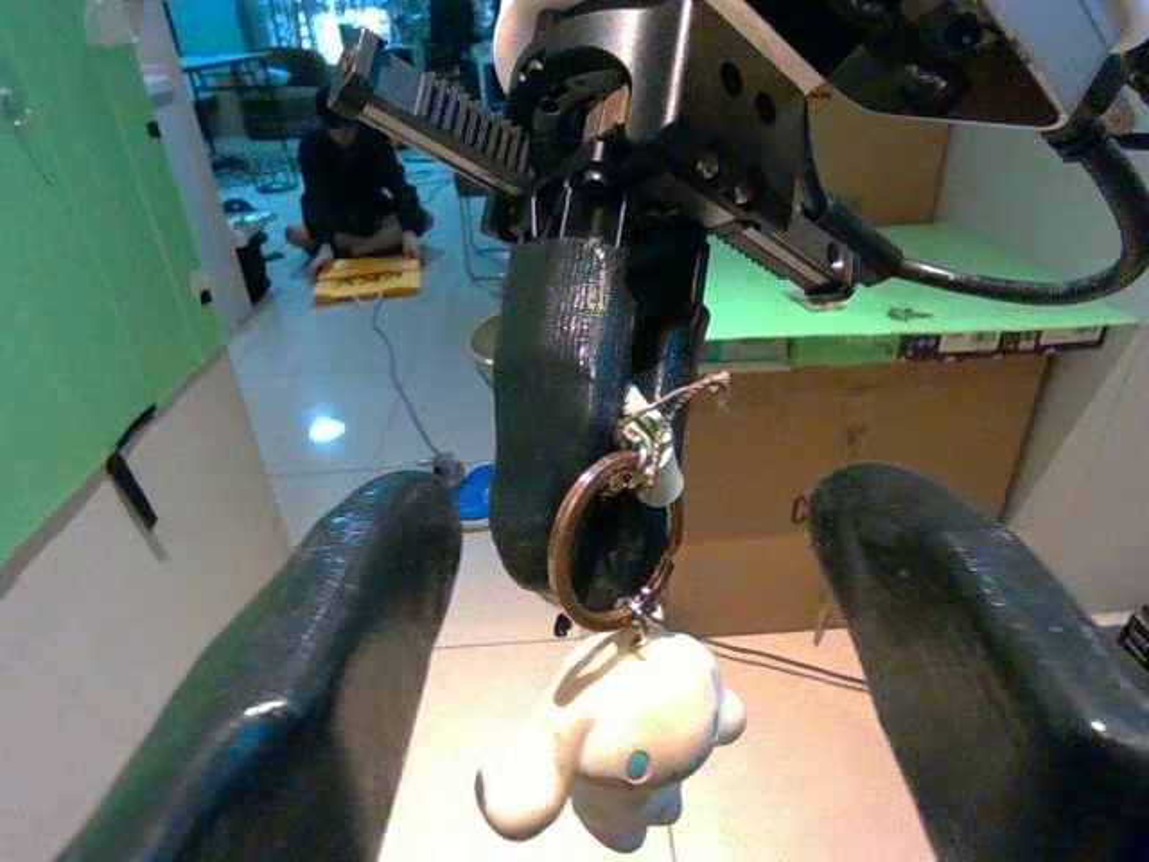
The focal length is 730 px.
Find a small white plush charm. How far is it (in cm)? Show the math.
Location: (636, 710)
Endpoints: (544, 696), (681, 801)
Apparent size = sqrt((681 - 544)^2 + (801 - 696)^2) = 173 px
True size ≈ 2.9 cm
Depth = focal length * true size / apparent size = 730 * 2.9 / 173 = 12.2 cm
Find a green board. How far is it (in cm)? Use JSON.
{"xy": [105, 333], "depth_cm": 68.2}
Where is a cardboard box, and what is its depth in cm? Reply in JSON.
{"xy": [864, 404], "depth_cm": 97.7}
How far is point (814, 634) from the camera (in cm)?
115.5
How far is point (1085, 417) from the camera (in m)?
0.915
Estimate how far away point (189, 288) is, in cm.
84.0
